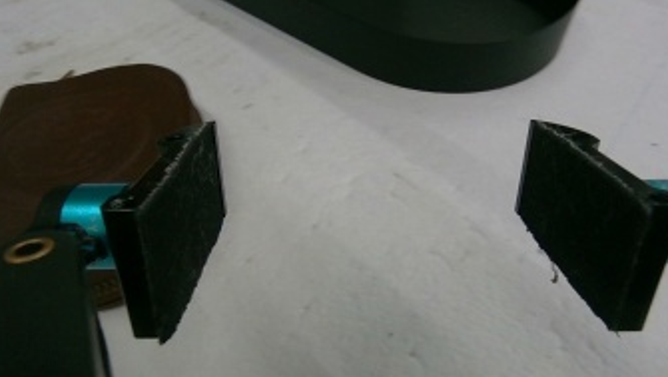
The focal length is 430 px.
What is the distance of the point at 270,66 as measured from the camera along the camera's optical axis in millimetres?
236

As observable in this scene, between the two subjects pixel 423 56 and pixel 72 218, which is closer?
pixel 72 218

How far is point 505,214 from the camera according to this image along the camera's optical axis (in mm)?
169

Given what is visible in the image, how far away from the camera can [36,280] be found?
2.40 inches

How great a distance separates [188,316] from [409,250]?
0.265 ft

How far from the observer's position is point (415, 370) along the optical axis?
0.134 metres

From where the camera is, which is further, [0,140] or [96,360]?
[0,140]

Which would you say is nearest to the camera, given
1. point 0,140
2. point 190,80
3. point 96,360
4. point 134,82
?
point 96,360

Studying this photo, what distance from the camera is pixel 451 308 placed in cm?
14.6

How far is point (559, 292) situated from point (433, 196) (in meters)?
0.056

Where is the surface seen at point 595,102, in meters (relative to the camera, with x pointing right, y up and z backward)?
(0.129, 0.043, -0.211)

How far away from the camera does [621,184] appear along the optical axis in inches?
2.94

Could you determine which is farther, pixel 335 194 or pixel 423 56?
pixel 423 56

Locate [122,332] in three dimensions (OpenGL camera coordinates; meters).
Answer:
(-0.070, -0.047, -0.144)

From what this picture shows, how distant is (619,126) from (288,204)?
0.157 meters

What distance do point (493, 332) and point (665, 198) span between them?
0.083 m

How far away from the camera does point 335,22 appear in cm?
22.2

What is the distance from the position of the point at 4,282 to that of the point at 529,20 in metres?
0.283

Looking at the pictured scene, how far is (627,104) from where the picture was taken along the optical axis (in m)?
0.210

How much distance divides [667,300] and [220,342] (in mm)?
148

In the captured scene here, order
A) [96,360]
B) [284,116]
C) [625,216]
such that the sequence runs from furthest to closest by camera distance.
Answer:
[284,116], [625,216], [96,360]

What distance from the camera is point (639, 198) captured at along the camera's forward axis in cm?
7.1

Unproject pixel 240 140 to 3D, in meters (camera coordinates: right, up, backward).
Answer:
(-0.043, 0.022, -0.200)
